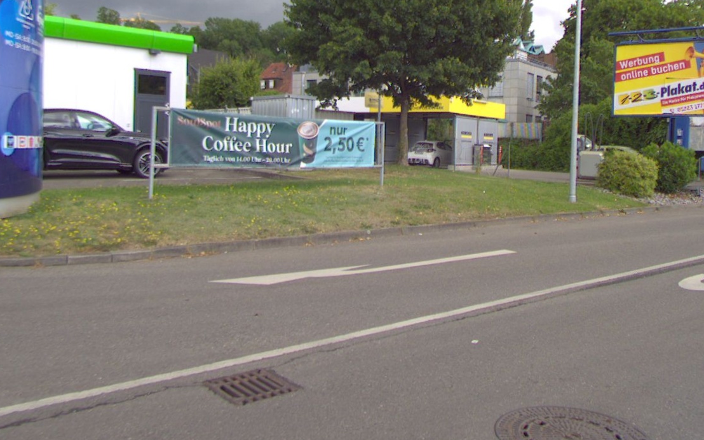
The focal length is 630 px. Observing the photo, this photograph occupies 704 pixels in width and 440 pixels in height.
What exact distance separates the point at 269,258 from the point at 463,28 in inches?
463

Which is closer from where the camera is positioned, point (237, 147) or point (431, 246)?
point (431, 246)

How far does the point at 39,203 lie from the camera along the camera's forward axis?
9941 millimetres

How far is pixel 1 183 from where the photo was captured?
28.8ft

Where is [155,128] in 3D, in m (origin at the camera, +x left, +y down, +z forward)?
(3.40, -1.52, 10.86)

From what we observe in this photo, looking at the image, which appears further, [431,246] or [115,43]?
[115,43]

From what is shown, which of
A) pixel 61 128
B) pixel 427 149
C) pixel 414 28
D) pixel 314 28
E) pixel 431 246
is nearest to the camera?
pixel 431 246

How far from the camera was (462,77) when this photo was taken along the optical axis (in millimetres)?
18220

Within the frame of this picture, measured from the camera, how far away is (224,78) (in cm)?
2465

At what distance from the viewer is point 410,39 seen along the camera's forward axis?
17.6 m

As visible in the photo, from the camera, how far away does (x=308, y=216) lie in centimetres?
1077

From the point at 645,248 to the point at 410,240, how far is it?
13.0ft

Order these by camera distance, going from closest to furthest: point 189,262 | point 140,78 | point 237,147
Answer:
point 189,262 < point 237,147 < point 140,78

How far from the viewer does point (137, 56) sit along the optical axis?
2057 cm

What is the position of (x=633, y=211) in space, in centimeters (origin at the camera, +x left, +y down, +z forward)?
(-724, -21, 1616)

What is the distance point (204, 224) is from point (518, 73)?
38492 mm

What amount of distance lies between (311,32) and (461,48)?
4616 millimetres

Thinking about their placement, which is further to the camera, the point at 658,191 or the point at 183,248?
the point at 658,191

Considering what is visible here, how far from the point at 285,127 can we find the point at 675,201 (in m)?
12.5

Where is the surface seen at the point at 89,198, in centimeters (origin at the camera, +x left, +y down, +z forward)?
(439, -36, 1064)

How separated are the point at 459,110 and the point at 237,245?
23710 millimetres

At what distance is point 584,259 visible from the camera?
9.37 meters

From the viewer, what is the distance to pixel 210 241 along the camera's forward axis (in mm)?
8833
